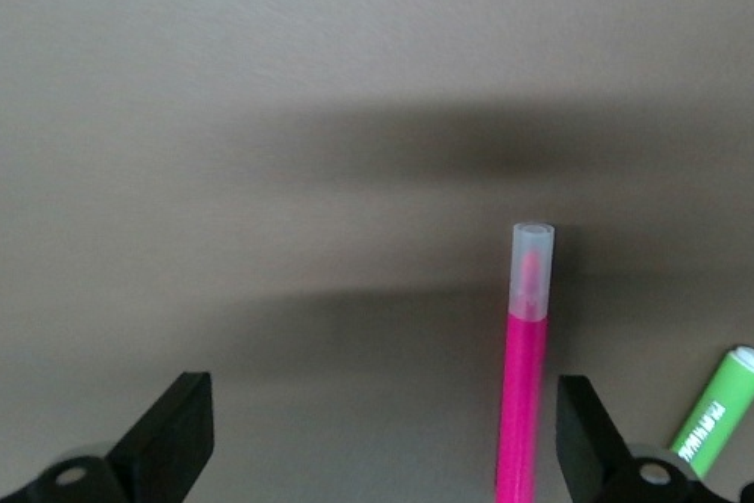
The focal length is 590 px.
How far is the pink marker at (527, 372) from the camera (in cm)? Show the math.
Real span: about 1.5 cm
Endpoints: (503, 371), (541, 374)
Span in pixels = sqrt((541 - 503)^2 + (374 - 371)^2) = 38 px
Depth = focal length * real span / span in pixels = 590 * 1.5 / 38 = 23.3 cm
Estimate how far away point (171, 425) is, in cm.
12.6
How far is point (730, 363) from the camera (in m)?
0.233
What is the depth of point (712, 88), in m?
0.214
